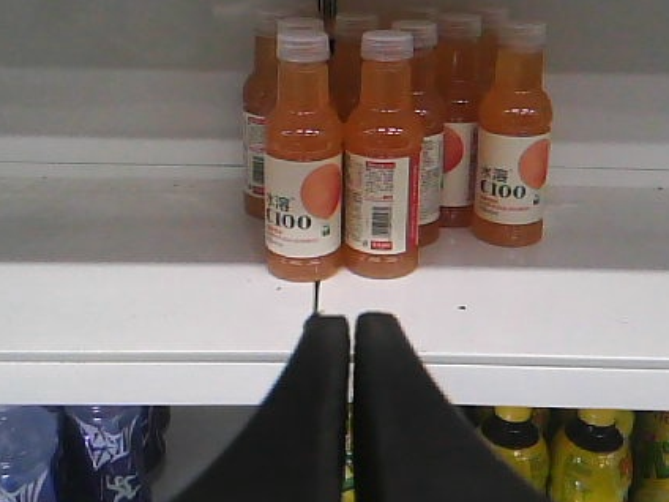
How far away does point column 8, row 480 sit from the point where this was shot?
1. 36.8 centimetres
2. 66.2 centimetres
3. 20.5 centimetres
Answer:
2.
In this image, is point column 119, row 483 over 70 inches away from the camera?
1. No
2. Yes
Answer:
1.
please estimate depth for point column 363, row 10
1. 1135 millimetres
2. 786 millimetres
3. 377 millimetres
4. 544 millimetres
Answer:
2.
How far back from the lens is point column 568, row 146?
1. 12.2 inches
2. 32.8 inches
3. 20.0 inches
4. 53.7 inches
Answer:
2.
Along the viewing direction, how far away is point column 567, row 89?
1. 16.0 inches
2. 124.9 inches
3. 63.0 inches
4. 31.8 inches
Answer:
4.
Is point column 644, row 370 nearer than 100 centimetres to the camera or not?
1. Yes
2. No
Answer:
1.
